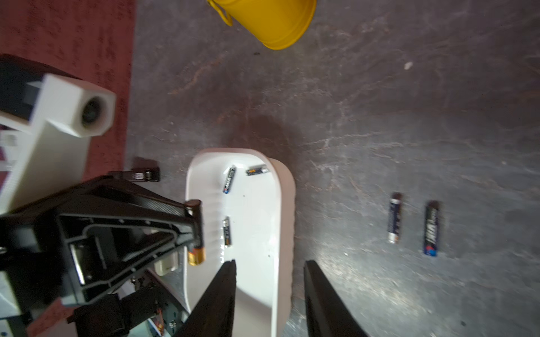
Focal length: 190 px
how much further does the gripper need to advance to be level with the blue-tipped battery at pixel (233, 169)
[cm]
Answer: 21.5 centimetres.
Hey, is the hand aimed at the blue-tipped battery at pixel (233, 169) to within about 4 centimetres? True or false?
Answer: False.
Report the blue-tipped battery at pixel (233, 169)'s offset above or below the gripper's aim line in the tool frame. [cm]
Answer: Down 5.8 centimetres.
